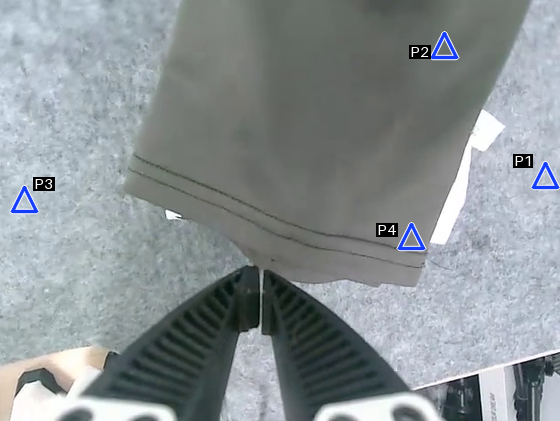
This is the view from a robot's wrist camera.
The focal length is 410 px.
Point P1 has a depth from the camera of 10.8 inches.
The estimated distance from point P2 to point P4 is 3.9 inches.
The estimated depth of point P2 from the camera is 8.2 inches.
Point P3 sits 9.4 inches from the camera.
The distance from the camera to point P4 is 8.2 inches.
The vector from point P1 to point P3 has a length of 13.0 inches.
